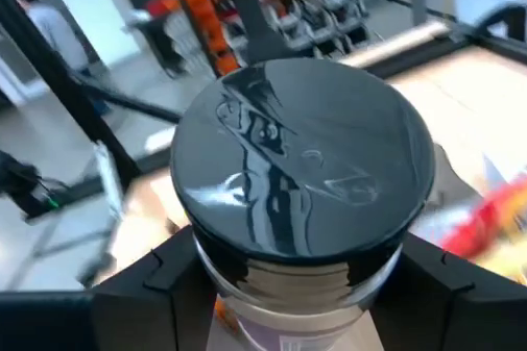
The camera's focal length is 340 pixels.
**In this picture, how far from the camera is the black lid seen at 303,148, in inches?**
2.2 in

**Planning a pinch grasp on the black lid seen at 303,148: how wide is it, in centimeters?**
4.3 cm

